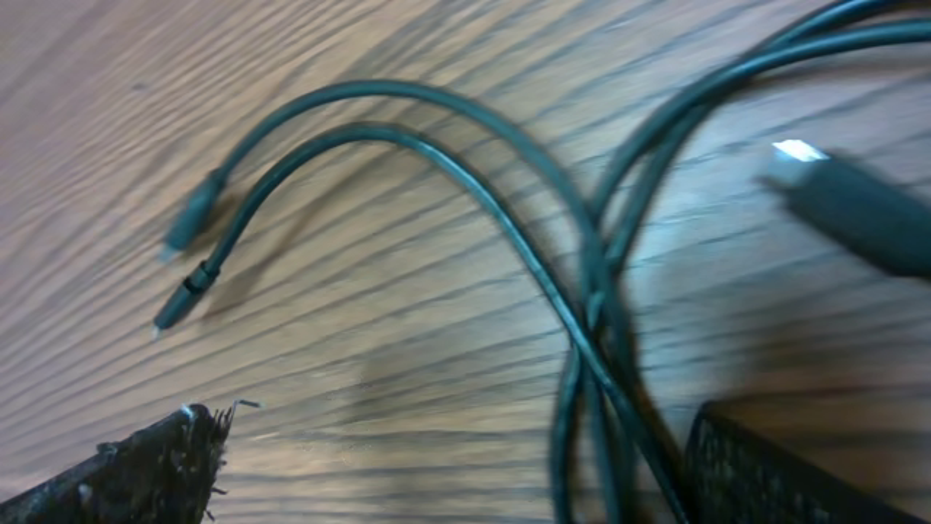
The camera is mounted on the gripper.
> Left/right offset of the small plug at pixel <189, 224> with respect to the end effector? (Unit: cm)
9.3 cm left to line up with the small plug at pixel <189, 224>.
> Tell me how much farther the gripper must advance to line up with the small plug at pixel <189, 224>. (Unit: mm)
Around 78 mm forward.
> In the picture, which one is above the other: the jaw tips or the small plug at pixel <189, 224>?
In the picture, the small plug at pixel <189, 224> is above the jaw tips.
